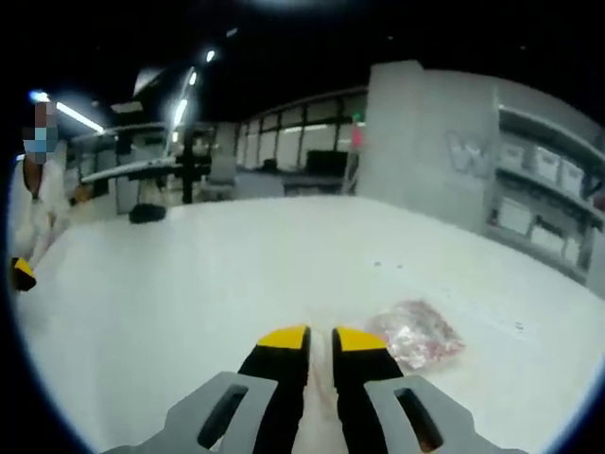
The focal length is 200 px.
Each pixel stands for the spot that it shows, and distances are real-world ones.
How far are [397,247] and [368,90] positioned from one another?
3629 millimetres

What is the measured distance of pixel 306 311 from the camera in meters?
0.175

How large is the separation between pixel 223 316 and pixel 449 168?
10.534 feet

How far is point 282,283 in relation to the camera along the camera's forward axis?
21.3 cm

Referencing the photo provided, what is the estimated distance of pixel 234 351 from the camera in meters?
0.118

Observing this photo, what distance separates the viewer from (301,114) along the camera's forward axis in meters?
3.939

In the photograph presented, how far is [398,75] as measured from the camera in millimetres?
2342

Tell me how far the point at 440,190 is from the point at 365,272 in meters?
2.918

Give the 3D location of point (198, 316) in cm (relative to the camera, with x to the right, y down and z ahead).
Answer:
(-10.2, 7.0, 14.1)

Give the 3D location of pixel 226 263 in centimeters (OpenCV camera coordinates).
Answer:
(-11.3, 3.5, 23.3)

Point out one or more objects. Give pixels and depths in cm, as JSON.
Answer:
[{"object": "resealable bag", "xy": [417, 332], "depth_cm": 13.1}]

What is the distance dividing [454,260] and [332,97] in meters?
4.256

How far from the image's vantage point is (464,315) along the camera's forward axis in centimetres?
17.3

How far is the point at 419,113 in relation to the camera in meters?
2.388

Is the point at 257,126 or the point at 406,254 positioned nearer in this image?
the point at 406,254

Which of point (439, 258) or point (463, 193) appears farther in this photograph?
point (463, 193)

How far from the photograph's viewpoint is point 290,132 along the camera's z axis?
417.8cm
